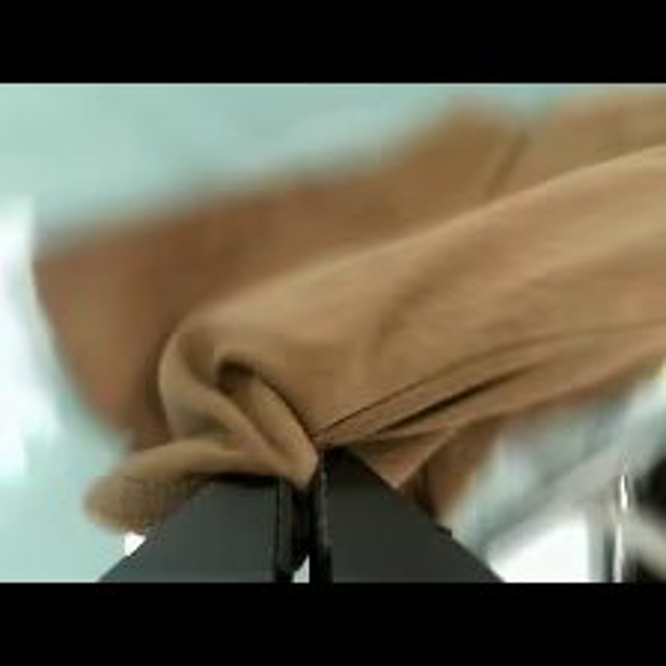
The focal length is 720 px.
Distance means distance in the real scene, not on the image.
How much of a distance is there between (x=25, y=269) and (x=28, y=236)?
12mm

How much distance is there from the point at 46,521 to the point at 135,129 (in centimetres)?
15.3

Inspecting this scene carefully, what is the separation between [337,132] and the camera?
0.339m

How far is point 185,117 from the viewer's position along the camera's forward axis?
287 millimetres

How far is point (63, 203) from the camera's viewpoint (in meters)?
0.260

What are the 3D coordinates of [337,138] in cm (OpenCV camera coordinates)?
(1.3, -9.8, 33.9)

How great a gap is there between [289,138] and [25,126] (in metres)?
0.117

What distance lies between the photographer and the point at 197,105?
29.0 centimetres

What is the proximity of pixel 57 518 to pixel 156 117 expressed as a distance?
15.9cm

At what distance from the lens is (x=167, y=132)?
11.13 inches

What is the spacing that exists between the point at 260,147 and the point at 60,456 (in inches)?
6.00

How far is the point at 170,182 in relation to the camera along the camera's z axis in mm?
284

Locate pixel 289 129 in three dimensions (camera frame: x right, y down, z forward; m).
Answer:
(-0.009, -0.097, 0.321)

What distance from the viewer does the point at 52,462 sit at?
0.267 meters

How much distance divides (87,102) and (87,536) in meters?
0.165

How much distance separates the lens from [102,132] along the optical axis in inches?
10.46

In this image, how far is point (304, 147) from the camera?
32.6 centimetres

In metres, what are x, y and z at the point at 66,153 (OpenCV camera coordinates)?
(-0.088, -0.069, 0.258)
